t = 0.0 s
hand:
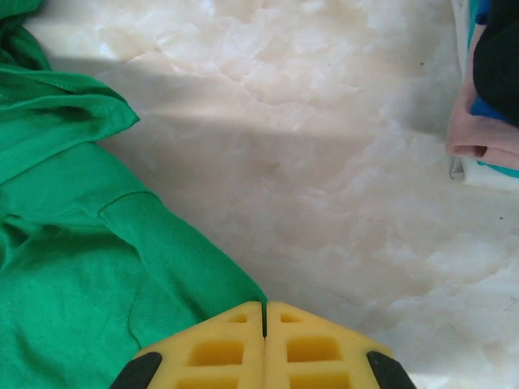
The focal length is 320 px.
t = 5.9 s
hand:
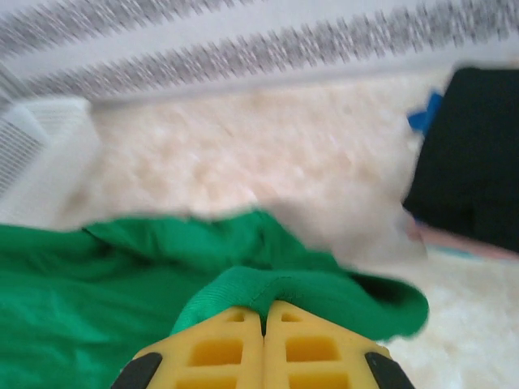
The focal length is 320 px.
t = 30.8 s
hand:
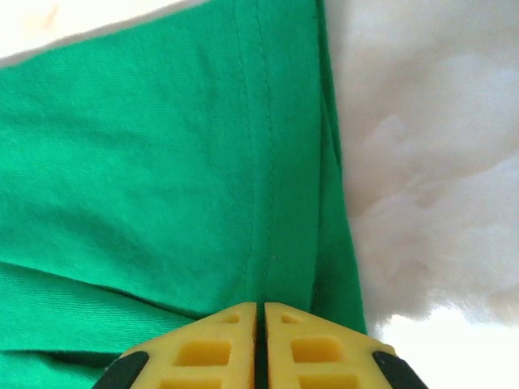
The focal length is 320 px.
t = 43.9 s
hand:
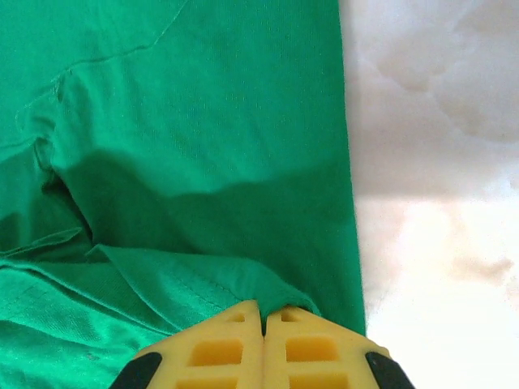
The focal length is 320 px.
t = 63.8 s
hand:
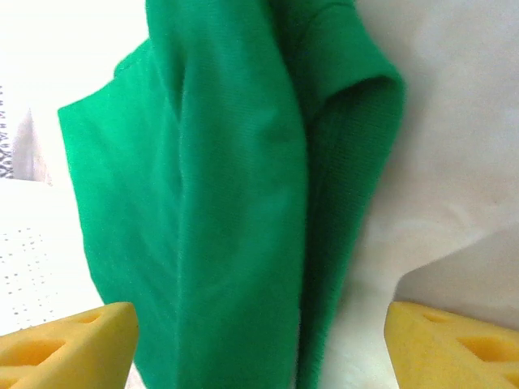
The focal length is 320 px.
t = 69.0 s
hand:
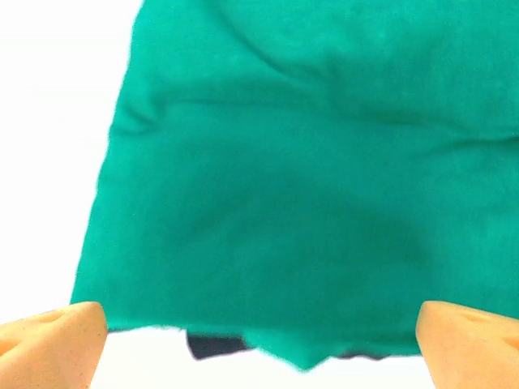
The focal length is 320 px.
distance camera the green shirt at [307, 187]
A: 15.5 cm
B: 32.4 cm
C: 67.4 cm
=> A: 15.5 cm
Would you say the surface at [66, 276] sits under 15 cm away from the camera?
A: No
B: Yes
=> A: No
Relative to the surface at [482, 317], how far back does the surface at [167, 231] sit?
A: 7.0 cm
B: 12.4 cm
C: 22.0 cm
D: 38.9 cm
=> A: 7.0 cm
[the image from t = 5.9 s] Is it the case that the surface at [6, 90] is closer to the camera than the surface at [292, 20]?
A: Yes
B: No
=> B: No
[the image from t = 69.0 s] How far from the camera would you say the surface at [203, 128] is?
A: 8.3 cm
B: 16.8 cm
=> B: 16.8 cm
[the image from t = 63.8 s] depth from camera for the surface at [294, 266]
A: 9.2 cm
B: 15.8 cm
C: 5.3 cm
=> A: 9.2 cm
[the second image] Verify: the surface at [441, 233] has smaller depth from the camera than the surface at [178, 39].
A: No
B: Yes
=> B: Yes
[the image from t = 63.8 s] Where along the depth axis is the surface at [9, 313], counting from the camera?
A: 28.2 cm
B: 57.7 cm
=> B: 57.7 cm
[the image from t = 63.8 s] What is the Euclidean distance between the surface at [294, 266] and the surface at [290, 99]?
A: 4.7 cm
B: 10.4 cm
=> A: 4.7 cm
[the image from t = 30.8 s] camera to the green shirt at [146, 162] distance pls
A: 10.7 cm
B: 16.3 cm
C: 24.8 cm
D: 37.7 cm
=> A: 10.7 cm
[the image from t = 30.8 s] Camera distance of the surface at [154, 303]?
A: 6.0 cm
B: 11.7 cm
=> B: 11.7 cm
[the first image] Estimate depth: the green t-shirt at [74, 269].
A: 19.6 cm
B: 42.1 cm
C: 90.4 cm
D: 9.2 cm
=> A: 19.6 cm
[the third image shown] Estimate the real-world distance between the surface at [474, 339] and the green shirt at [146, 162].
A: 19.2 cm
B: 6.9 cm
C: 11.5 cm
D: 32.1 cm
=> C: 11.5 cm
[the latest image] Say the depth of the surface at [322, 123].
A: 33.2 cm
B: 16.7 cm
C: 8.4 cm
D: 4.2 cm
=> B: 16.7 cm
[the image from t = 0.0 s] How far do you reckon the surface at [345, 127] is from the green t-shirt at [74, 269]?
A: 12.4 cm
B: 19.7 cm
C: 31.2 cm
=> B: 19.7 cm
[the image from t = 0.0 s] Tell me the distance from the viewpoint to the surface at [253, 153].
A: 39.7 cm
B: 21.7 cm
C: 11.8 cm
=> B: 21.7 cm
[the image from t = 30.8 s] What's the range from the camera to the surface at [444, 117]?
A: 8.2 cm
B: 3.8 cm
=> A: 8.2 cm
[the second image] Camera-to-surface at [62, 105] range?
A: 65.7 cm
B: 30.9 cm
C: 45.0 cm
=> A: 65.7 cm
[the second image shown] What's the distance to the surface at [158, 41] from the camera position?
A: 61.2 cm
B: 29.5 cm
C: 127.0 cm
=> A: 61.2 cm
